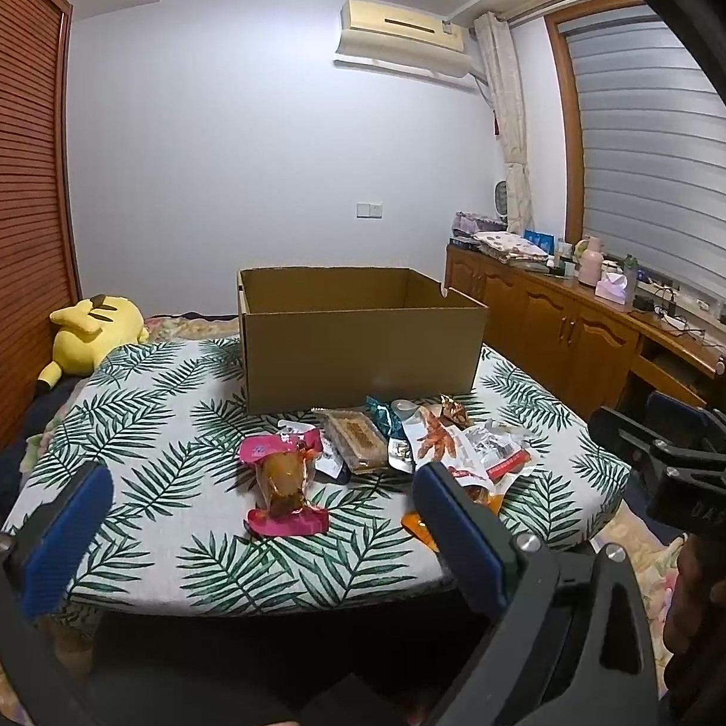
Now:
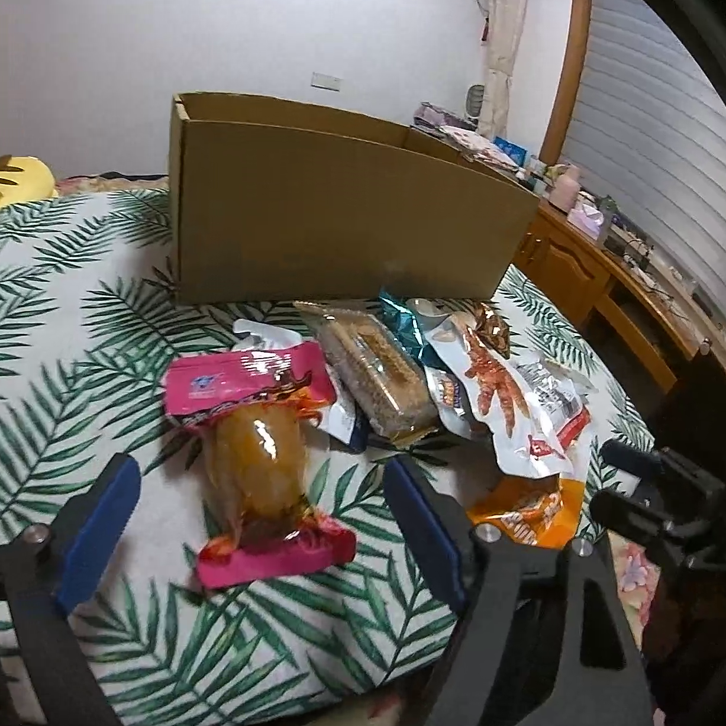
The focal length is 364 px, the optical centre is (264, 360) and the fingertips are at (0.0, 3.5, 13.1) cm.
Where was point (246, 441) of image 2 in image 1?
[275, 466]
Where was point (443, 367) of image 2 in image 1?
[403, 438]
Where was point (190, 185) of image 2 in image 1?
[251, 350]
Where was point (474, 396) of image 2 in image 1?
[416, 449]
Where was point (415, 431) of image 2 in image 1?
[369, 467]
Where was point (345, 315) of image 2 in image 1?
[342, 414]
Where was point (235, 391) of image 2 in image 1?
[274, 452]
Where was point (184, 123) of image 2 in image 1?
[244, 316]
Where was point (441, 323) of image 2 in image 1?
[414, 413]
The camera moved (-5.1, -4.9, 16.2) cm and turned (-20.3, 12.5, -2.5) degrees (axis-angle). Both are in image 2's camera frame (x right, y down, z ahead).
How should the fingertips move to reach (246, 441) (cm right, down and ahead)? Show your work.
Same point in image 1: (275, 466)
Lens distortion: small
With the camera's turn undone = (275, 466) rotated by (20.3, -12.5, 2.5) degrees = (193, 333)
Parallax in y = 333 - 441 = -108 px
Pixels from centre = 333 - 360 = -27 px
Depth = (focal length * move down - pixels from centre * move ahead) / parallax = (364 * (-4.9) - (-27) * 16.2) / (-108) = (-1783.6 - (-437.4)) / (-108) = -1346.2 / (-108) = 12.5 cm
Right of the camera = (x - centre x) * depth / focal length = (246 - 264) * 12.5 / 364 = -0.6 cm
Down from the camera = (y - centre y) * depth / focal length = (441 - 360) * 12.5 / 364 = 2.8 cm
Offset = (right, down, depth) - fingertips = (-0.6, 2.8, 12.5) - (0.0, 3.5, 13.1) = (-0.6, -0.7, -0.6) cm
Would the fingertips close on that exact spot? yes
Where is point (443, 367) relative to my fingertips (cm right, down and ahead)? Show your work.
Same point in image 1: (403, 438)
Lens distortion: large, but it mostly cancels out here
With the camera's turn undone = (403, 438) rotated by (20.3, -12.5, 2.5) degrees = (315, 310)
Parallax in x = 315 - 443 = -128 px
Pixels from centre = 315 - 264 = 51 px
Depth = (focal length * move right - pixels from centre * move ahead) / parallax = (364 * (-5.1) - 51 * 16.2) / (-128) = (-1856.4 - 826.2) / (-128) = -2682.6 / (-128) = 21.0 cm
Right of the camera: about 11.3 cm
Down from the camera: about 0.5 cm
Offset = (right, down, depth) - fingertips = (11.3, 0.5, 21.0) - (0.0, 3.5, 13.1) = (11.3, -3.0, 7.9) cm
Would the fingertips close on that exact spot? no
